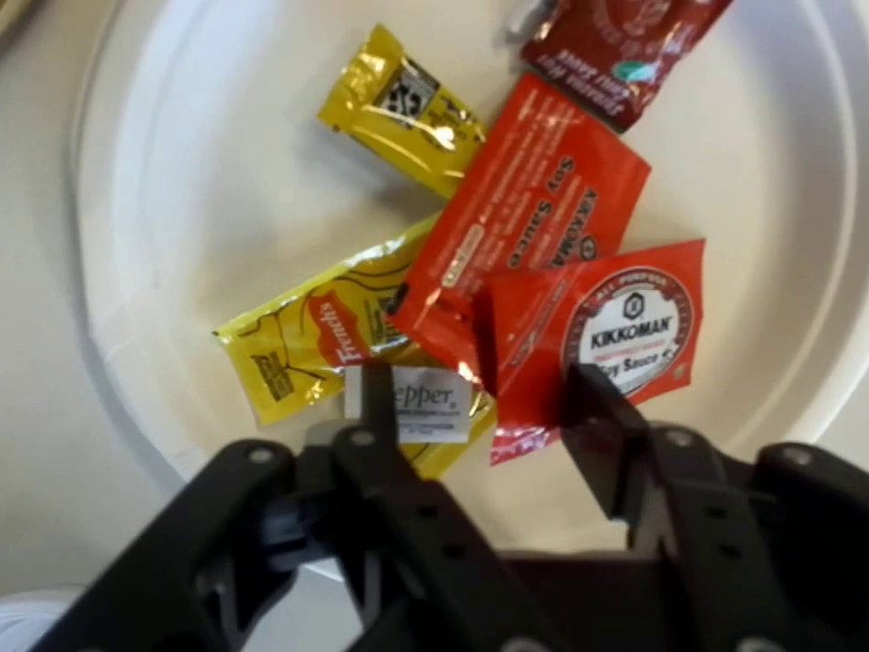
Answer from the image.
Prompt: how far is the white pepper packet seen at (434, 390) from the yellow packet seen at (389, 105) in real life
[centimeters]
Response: 7.8 centimeters

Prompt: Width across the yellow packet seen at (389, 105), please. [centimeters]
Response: 2.4 centimeters

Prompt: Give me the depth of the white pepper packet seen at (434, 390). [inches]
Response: 7.5 inches

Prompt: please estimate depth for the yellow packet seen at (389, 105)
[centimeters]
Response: 16.8 centimeters

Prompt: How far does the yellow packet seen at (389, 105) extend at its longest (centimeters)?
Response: 3.9 centimeters

